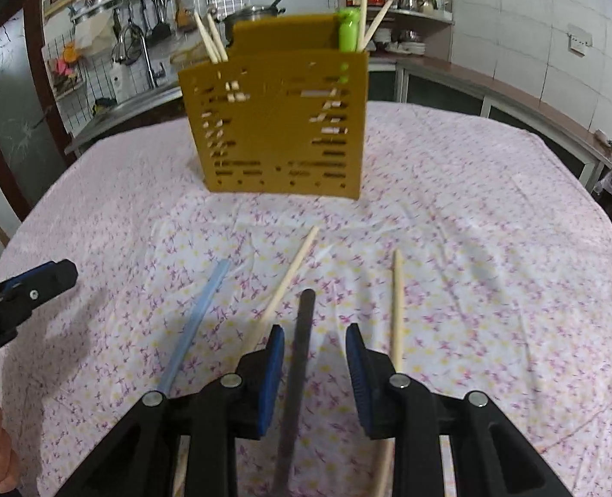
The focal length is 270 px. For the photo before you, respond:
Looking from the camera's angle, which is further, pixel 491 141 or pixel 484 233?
pixel 491 141

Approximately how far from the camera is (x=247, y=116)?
0.195 m

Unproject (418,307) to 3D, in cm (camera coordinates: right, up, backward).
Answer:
(7.3, -3.8, -15.7)

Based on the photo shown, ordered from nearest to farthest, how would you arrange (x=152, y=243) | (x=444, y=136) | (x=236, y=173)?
1. (x=152, y=243)
2. (x=236, y=173)
3. (x=444, y=136)

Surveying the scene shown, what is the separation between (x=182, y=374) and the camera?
0.441 ft

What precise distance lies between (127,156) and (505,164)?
0.595 m

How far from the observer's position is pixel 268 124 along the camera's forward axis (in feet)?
0.651

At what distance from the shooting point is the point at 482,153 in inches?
11.75

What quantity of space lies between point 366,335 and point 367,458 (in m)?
0.073

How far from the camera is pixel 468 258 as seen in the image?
0.588 feet

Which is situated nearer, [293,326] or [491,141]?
[293,326]

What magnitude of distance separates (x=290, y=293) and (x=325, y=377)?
6.0 cm

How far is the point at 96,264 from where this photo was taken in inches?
7.90

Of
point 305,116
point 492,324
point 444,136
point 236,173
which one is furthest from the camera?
point 444,136

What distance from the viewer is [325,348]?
144mm

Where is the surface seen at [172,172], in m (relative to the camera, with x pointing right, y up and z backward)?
(-0.168, 0.097, -0.293)

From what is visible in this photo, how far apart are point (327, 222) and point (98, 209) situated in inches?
11.41

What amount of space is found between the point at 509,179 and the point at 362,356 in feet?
1.021

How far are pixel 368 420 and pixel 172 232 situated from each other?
0.711 feet

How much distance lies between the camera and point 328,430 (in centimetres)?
11.2

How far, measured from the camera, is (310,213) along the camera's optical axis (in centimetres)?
22.1

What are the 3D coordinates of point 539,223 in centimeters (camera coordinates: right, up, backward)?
(24.9, 3.1, -20.1)
